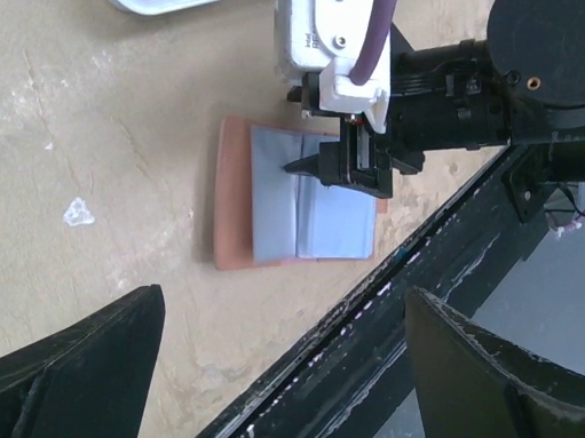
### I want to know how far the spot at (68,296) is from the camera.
The depth is 29.8 centimetres.

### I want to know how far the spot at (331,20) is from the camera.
The depth is 19.2 centimetres.

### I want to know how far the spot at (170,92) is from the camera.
The depth is 32.1 centimetres.

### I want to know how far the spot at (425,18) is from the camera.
The depth is 45.1 centimetres.

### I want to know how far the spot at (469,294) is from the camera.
The depth is 51.6 centimetres.

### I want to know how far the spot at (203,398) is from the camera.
The depth is 35.7 centimetres.

